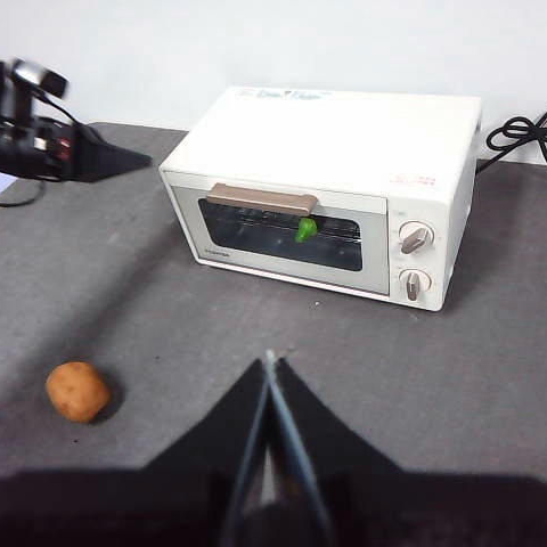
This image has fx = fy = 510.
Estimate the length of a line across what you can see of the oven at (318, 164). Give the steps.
Real size ≈ 26.6 cm
Edges: (303, 284), (328, 91)
Size in pixels = sqrt((328 - 303)^2 + (284 - 91)^2) = 195 px
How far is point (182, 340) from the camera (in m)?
0.715
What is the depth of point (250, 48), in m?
0.912
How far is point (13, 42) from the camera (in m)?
1.132
